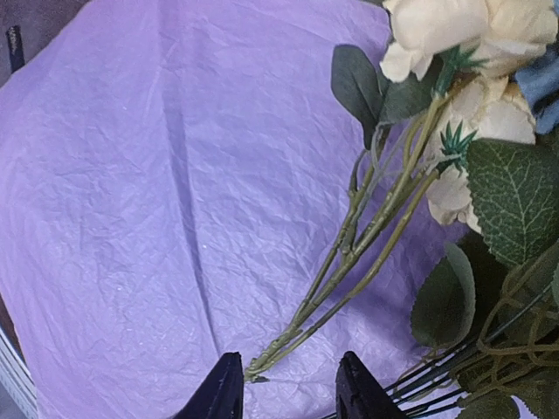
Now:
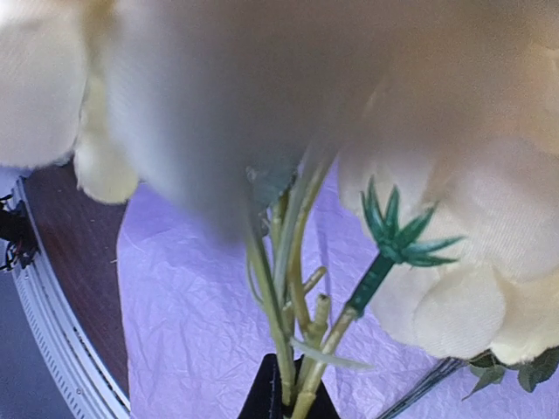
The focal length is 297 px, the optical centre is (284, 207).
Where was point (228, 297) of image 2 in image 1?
[62, 242]
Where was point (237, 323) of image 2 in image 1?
[79, 283]
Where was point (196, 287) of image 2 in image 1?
[31, 231]
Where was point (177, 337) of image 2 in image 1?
[35, 301]
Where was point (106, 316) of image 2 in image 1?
out of view
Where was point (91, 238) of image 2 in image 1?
out of view
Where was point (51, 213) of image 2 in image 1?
out of view
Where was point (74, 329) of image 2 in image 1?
out of view
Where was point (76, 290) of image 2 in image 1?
out of view
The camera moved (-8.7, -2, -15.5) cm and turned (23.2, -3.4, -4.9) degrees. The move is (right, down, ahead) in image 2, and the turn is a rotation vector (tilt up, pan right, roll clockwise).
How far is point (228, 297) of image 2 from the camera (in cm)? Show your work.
Match in image 1: (62, 242)
Lens distortion: too large to triangulate
Depth ~ 30.7 cm
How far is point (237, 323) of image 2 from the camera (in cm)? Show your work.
Match in image 1: (79, 283)
Lens distortion: too large to triangulate
Depth ~ 29.6 cm
